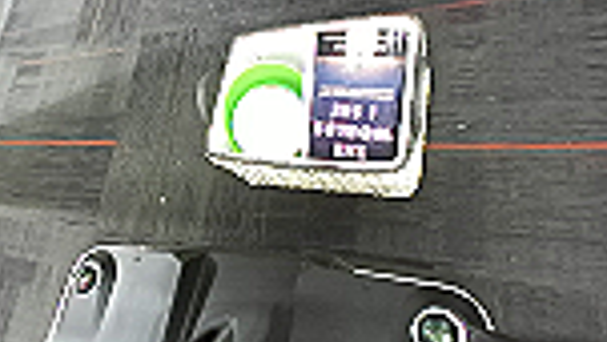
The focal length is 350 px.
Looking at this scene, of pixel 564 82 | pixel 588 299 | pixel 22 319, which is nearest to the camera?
pixel 588 299

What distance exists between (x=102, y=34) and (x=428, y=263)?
1251 millimetres

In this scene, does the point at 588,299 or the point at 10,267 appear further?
the point at 10,267

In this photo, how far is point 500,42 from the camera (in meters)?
0.733

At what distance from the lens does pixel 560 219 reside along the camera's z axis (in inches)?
24.26

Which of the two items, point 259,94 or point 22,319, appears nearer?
point 259,94

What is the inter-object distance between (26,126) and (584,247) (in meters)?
1.588

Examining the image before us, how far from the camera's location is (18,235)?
1062mm

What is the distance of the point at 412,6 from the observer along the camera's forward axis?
82.4 cm

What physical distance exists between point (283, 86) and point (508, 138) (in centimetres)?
44.9

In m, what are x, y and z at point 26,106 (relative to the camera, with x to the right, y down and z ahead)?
(-1.003, -0.233, 1.229)

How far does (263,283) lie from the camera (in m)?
0.528

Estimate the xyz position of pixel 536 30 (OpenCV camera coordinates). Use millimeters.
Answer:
(467, -282, 715)

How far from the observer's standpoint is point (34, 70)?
1.274 meters

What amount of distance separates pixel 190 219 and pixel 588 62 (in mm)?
899

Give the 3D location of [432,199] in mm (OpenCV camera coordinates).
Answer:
(252, 55, 697)

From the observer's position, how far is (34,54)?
1.304m

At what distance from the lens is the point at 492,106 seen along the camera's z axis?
0.705 m

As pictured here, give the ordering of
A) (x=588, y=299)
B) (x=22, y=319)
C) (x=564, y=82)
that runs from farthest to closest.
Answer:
(x=22, y=319), (x=564, y=82), (x=588, y=299)

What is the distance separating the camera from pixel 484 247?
0.644 meters

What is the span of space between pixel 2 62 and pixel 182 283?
1.455m

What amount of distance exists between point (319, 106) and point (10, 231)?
1100 millimetres

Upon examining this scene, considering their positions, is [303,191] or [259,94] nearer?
[259,94]
